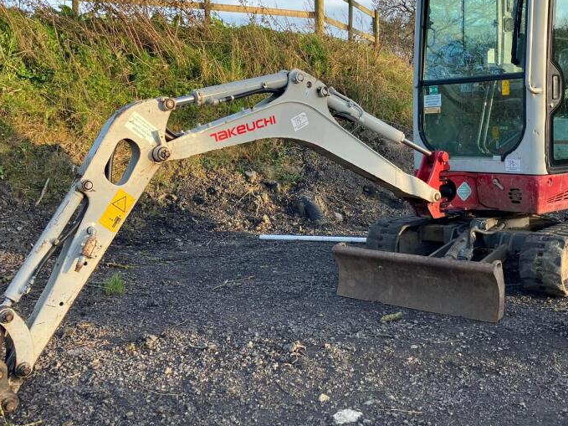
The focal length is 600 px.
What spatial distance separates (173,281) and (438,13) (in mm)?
3435

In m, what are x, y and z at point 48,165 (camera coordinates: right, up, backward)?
(-3.05, 0.62, -7.87)

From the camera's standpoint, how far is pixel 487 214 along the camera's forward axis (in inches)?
212

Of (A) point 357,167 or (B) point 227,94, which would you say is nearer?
(B) point 227,94

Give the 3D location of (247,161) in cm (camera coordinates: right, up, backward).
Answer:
(-55, 78, -898)

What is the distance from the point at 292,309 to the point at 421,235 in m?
1.57

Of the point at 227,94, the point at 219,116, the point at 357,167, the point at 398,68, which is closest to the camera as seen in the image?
the point at 227,94

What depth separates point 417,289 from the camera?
454 centimetres

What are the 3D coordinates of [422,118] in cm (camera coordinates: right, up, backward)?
(129, 88, -552)

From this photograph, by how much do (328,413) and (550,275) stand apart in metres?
2.32

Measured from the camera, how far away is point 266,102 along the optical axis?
4.12 meters

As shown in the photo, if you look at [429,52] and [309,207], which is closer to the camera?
[429,52]

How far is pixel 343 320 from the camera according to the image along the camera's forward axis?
4346mm

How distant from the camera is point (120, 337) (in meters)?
4.11

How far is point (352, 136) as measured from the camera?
14.9ft

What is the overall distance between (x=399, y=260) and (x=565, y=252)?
1262 mm

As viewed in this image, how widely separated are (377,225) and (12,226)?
4234 mm

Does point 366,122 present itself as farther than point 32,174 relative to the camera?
No

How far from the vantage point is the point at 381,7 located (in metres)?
24.4

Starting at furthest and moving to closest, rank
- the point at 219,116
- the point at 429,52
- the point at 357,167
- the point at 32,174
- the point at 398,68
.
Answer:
the point at 398,68, the point at 219,116, the point at 32,174, the point at 429,52, the point at 357,167

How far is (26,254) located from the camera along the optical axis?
6306 millimetres

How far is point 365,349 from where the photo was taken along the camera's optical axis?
3829 millimetres

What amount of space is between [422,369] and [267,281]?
2152 millimetres
